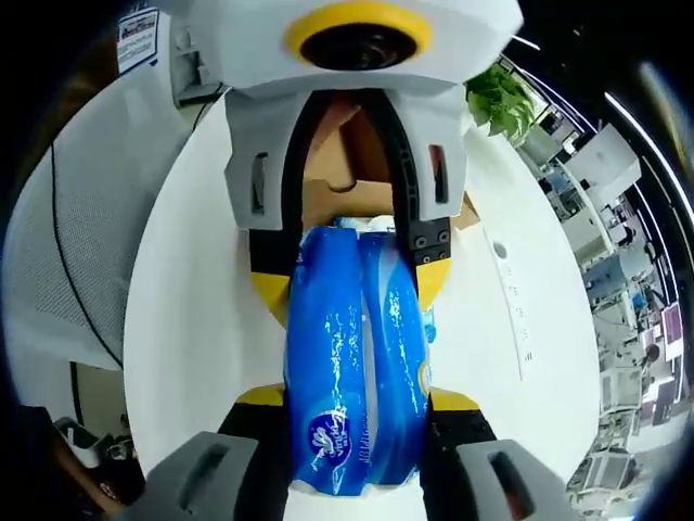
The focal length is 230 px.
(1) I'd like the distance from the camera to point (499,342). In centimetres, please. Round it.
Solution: about 30 centimeters
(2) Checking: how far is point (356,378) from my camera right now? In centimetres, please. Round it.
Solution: about 8 centimeters
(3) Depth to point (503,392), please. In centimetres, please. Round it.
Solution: about 27 centimeters
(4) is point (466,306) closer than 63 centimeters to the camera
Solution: yes
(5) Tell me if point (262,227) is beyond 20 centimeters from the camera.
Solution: no
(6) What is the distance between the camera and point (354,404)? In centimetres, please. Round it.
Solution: about 7 centimeters
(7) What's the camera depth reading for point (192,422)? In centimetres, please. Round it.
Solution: about 15 centimeters
